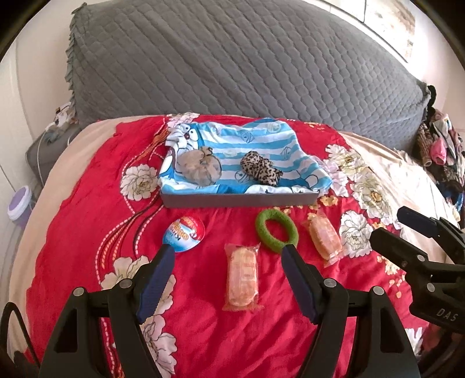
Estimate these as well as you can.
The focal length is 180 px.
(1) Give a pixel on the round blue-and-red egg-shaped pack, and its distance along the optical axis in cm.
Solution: (184, 235), 25.4cm
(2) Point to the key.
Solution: Not found.
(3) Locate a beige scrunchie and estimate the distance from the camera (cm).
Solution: (199, 170), 34.9cm
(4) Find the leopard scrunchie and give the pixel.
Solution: (261, 168)
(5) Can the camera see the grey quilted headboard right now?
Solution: Yes.
